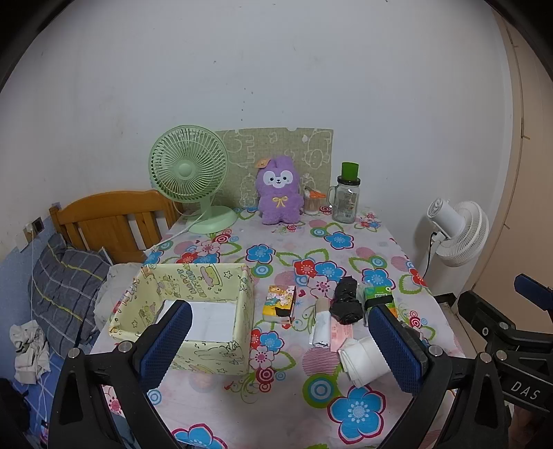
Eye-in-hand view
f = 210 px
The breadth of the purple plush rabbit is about 13 centimetres.
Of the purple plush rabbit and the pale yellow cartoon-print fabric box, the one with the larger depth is the purple plush rabbit.
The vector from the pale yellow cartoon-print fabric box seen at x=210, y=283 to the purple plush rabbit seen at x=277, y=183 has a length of 40 centimetres.
